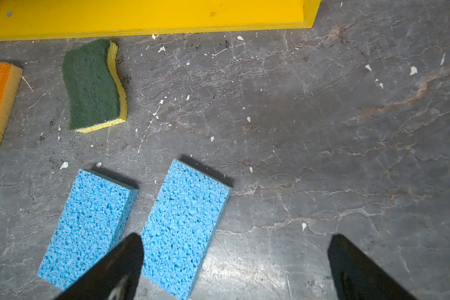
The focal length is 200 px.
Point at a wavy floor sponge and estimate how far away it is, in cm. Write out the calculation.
Pixel: (97, 94)
Opposite edges: (89, 43), (99, 128)
Apparent size = sqrt((99 - 89)**2 + (128 - 43)**2) = 86 px
True size ~ 11.2 cm
Distance = focal length * true size / apparent size = 200 * 11.2 / 86 = 26.0 cm
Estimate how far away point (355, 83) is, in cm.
23.7
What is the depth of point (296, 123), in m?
0.239
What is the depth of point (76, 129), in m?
0.255
